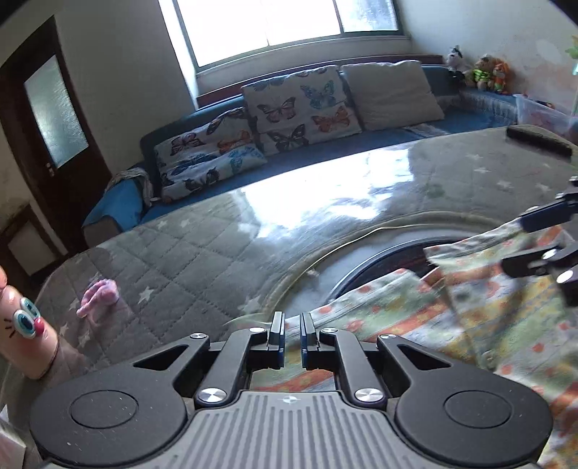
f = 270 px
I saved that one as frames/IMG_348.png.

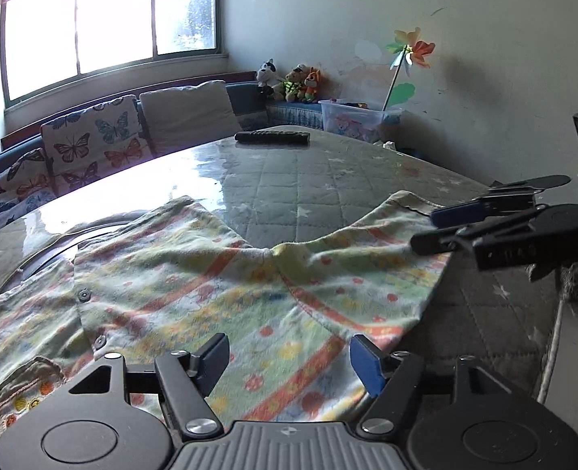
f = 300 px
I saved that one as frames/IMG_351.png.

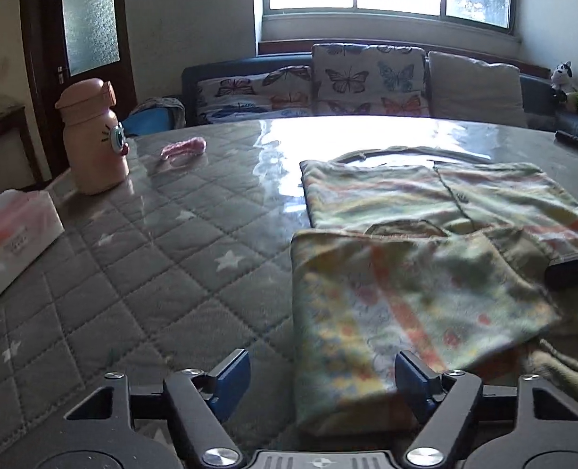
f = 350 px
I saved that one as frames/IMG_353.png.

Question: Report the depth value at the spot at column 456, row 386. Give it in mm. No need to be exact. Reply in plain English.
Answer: The spot at column 456, row 386 lies at roughly 82 mm from the camera.

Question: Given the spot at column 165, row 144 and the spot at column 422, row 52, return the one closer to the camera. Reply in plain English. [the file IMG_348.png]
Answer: Of the spot at column 165, row 144 and the spot at column 422, row 52, the shallower in depth is the spot at column 165, row 144.

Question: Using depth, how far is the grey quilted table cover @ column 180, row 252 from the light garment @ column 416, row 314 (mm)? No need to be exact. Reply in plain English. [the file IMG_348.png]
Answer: Measured point to point, the grey quilted table cover @ column 180, row 252 and the light garment @ column 416, row 314 are 264 mm apart.

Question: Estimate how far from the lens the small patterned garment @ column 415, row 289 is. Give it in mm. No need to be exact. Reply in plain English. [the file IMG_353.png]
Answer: The distance from the camera to the small patterned garment @ column 415, row 289 is 203 mm.

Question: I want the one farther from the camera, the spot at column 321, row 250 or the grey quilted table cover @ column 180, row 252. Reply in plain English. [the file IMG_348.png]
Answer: Looking at the spot at column 321, row 250 and the grey quilted table cover @ column 180, row 252, the one further back is the grey quilted table cover @ column 180, row 252.

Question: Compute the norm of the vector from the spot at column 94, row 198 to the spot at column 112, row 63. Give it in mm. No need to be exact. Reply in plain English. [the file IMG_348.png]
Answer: Measured point to point, the spot at column 94, row 198 and the spot at column 112, row 63 are 1135 mm apart.

